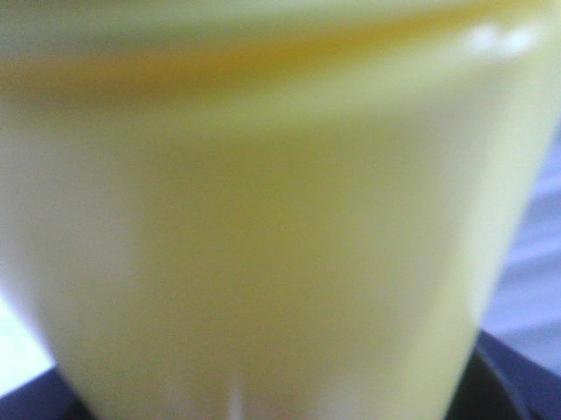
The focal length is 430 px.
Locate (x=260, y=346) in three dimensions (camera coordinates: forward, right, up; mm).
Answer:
(70, -3, -24)

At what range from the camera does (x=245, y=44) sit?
0.081 m

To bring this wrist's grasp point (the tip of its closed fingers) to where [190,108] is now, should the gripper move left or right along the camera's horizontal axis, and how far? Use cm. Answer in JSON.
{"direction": "left", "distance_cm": 1.8}

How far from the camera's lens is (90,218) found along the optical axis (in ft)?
0.198

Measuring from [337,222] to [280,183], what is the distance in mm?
11

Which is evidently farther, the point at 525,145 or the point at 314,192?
the point at 525,145

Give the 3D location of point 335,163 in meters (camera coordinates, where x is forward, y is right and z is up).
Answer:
(0.110, 0.015, 0.009)

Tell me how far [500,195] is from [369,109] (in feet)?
0.129

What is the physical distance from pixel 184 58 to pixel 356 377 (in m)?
0.062

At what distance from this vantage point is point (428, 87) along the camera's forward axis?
90 millimetres

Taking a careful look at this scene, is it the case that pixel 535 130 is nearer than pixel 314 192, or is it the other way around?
pixel 314 192

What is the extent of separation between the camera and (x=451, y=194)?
0.328 feet

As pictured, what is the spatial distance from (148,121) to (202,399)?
0.145 feet

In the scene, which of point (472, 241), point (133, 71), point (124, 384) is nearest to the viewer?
point (124, 384)

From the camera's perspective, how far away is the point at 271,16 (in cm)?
8.4

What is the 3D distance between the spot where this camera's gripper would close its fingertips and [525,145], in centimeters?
7.9

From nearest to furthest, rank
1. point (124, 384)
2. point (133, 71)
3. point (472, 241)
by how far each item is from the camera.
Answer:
point (124, 384), point (133, 71), point (472, 241)

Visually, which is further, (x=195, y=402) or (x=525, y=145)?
(x=525, y=145)

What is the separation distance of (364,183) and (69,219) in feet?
0.163

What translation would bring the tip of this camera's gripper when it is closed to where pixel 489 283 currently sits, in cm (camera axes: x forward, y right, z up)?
(1.6, 6.2, 0.6)

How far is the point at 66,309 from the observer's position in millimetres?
57

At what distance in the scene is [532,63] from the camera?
10.5 cm

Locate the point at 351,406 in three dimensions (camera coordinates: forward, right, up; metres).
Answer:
(0.065, 0.011, -0.031)

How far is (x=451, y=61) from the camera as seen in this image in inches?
3.63

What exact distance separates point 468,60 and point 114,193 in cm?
7.8

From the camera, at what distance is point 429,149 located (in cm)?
11.1
